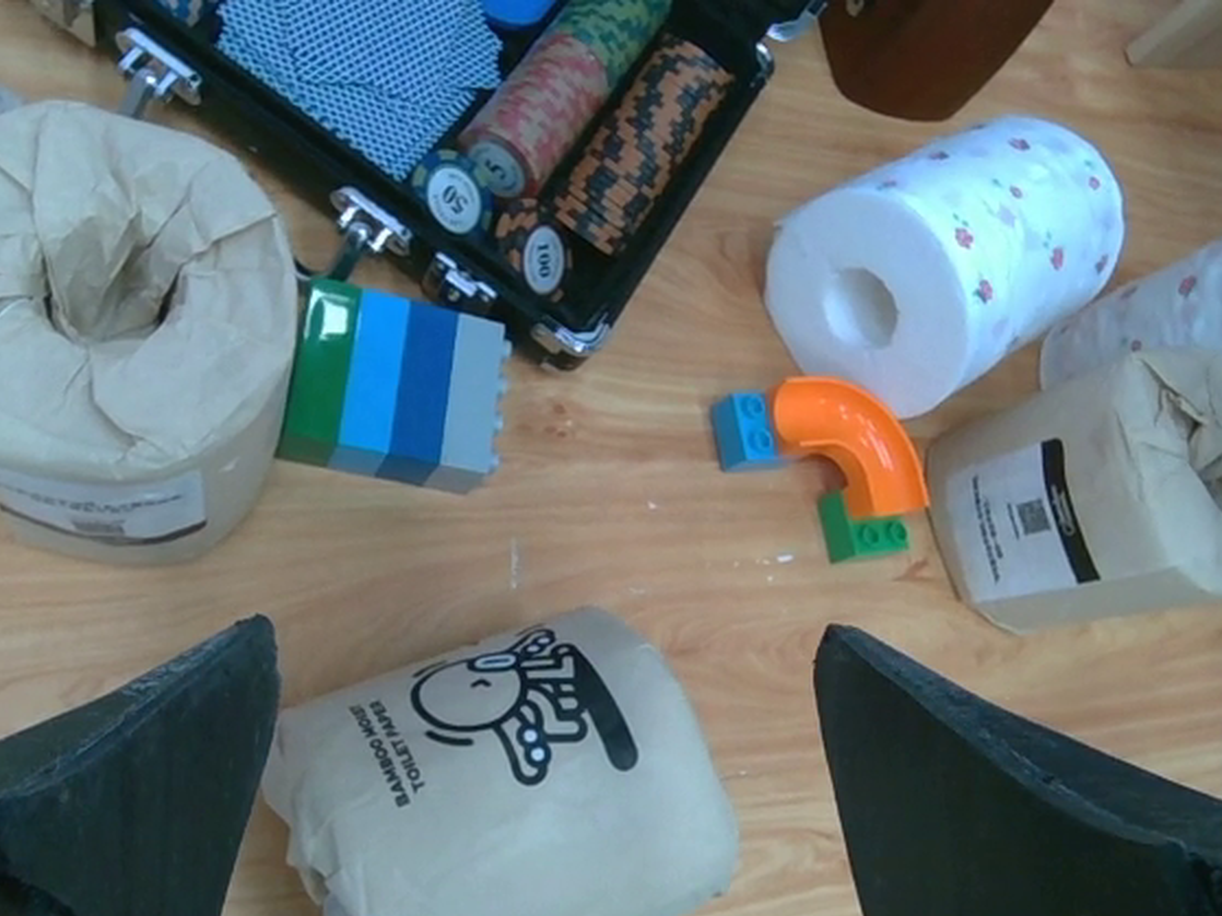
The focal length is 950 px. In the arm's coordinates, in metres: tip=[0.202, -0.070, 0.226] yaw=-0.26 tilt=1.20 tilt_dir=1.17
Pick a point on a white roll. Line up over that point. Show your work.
White roll: pixel (934, 263)
Spot straight below the gripper: (389, 717)
Error right in the picture ≈ 0.204 m
Error up in the picture ≈ 0.185 m
Picture right, in the arm's axes = (cos(yaw), sin(yaw)) = (cos(-0.26), sin(-0.26)) = (0.966, -0.257)
Picture up, in the arm's axes = (-sin(yaw), cos(yaw)) = (0.257, 0.966)
Move = error right × picture right + error up × picture up = 0.204 × (0.966, -0.257) + 0.185 × (0.257, 0.966) = (0.245, 0.126) m
Goal = tip + move = (0.202, -0.070) + (0.245, 0.126) = (0.447, 0.056) m
Length of the move = √(0.245² + 0.126²) = 0.276 m
Lined up before moving (within 0.02 m)? 0.276 ≥ 0.02, so no
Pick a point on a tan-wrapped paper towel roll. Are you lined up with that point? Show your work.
Tan-wrapped paper towel roll: pixel (495, 792)
Spot straight below the gripper: (389, 717)
Error right in the picture ≈ 0.027 m
Error up in the picture ≈ -0.021 m
Picture right, in the arm's axes = (cos(yaw), sin(yaw)) = (cos(-0.26), sin(-0.26)) = (0.966, -0.257)
Picture up, in the arm's axes = (-sin(yaw), cos(yaw)) = (0.257, 0.966)
Move = error right × picture right + error up × picture up = 0.027 × (0.966, -0.257) + (-0.021) × (0.257, 0.966) = (0.021, -0.027) m
Goal = tip + move = (0.202, -0.070) + (0.021, -0.027) = (0.223, -0.097) m
Length of the move = √(0.021² + (-0.027)²) = 0.034 m
Lined up (within 0.02 m)? 0.034 ≥ 0.02, so no
